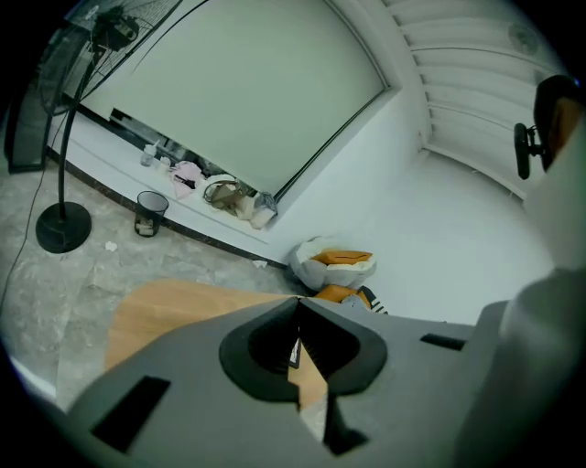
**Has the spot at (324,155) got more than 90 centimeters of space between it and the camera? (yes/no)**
Yes

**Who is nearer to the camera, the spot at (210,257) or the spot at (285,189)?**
The spot at (210,257)

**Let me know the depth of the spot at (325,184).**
124 centimeters

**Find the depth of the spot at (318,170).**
120 centimeters

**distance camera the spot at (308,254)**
137 centimeters

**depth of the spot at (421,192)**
133 centimeters

